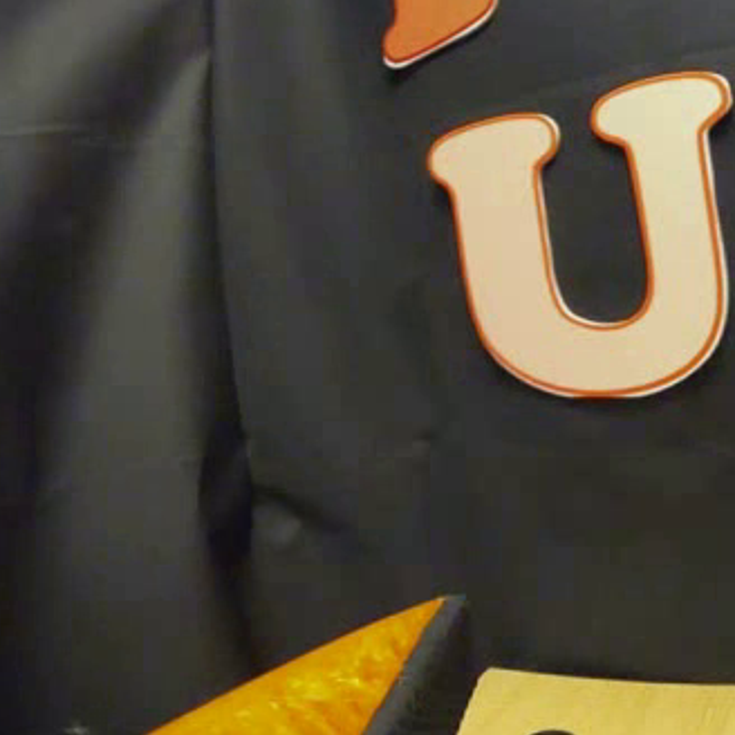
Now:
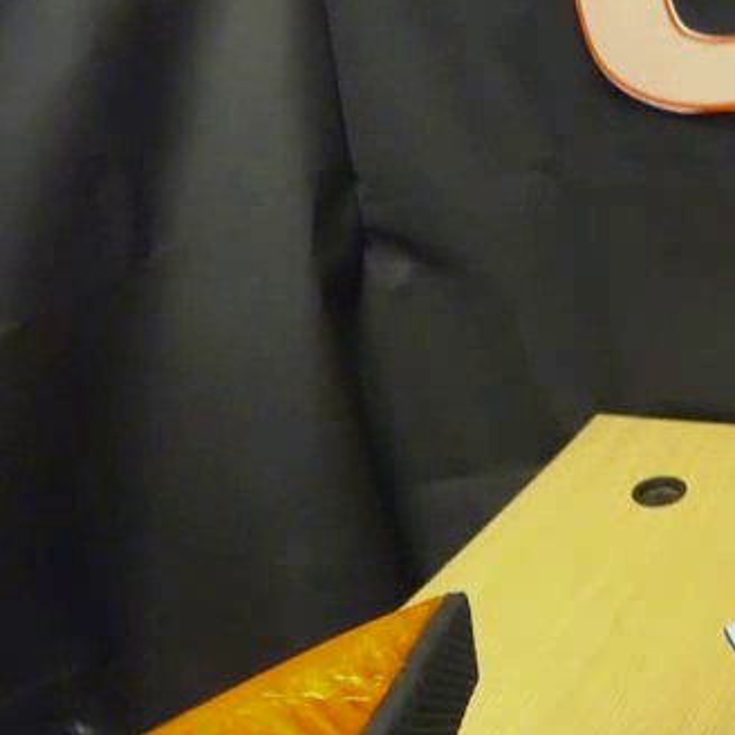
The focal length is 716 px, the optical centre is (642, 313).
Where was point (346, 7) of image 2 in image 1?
[242, 253]
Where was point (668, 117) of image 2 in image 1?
[553, 400]
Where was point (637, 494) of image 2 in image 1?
out of view
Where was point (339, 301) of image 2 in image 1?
[225, 550]
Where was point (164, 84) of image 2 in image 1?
[63, 315]
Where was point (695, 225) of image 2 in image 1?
[576, 502]
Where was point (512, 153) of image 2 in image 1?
[396, 419]
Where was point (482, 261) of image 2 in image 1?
[367, 523]
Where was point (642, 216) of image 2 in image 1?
[523, 490]
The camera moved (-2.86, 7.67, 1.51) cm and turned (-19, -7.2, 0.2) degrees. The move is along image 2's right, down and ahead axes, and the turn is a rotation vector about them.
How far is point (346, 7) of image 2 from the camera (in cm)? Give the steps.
In image 1: (242, 253)
Lens distortion: too large to triangulate
Depth by eye ≈ 70.1 cm
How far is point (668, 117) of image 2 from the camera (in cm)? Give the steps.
In image 1: (553, 400)
Lens distortion: too large to triangulate
Depth by eye ≈ 68.0 cm
